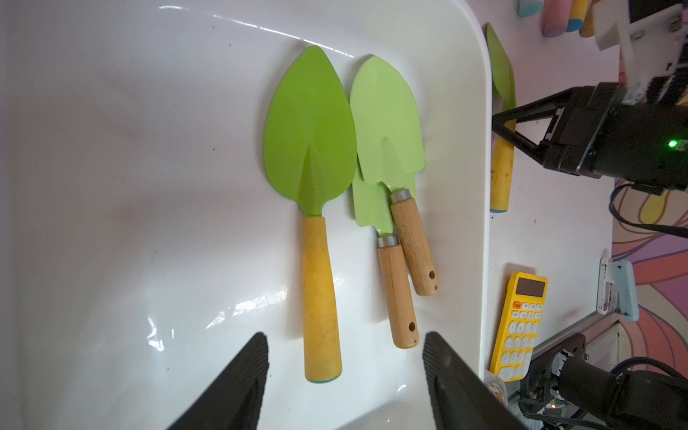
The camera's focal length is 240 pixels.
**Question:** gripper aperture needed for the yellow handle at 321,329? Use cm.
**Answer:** ~2.1 centimeters

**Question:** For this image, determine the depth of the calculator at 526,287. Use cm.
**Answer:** ~31.5 centimeters

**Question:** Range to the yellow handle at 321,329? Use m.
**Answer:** ~0.158 meters

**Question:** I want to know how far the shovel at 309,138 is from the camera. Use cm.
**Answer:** ~17.7 centimeters

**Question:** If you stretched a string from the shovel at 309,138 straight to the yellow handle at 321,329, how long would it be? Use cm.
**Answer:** ~12.5 centimeters

